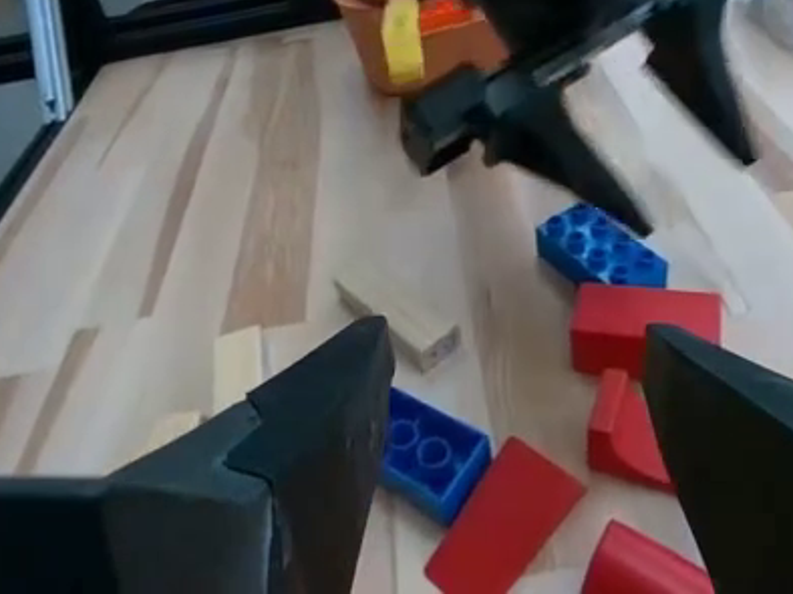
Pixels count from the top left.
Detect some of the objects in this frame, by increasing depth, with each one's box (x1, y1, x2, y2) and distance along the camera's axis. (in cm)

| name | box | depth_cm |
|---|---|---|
| red toy block | [425, 437, 586, 594] | 23.9 |
| red toy block | [588, 368, 674, 491] | 24.9 |
| blue toy brick | [382, 389, 491, 526] | 25.9 |
| red toy block | [570, 284, 723, 379] | 27.9 |
| light wooden block | [334, 264, 461, 373] | 31.0 |
| light wooden block | [211, 326, 264, 415] | 31.6 |

